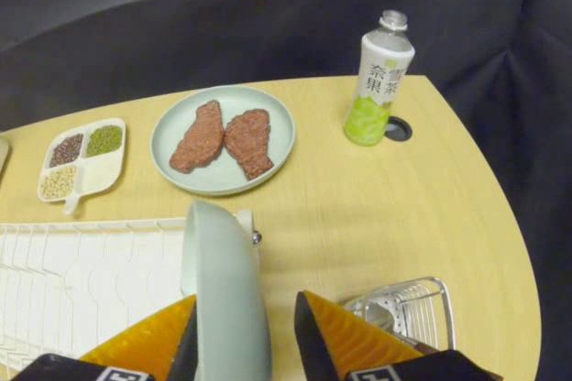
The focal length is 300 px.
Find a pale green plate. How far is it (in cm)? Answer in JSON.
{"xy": [215, 180], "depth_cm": 38.2}
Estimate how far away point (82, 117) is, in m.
0.512
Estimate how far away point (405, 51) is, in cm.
25.4
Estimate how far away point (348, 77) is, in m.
0.488
